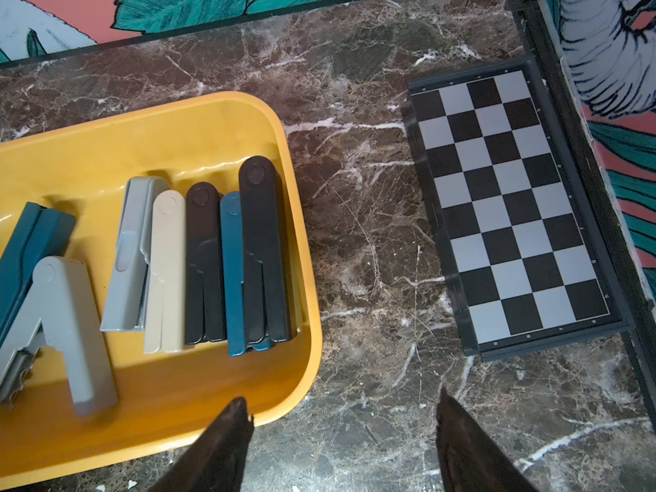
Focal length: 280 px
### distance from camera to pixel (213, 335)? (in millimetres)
245 mm

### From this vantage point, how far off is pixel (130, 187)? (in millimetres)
276 mm

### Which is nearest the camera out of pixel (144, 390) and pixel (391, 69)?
pixel (144, 390)

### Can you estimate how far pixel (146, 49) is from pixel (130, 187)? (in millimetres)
189 mm

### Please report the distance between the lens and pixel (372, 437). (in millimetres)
245 mm

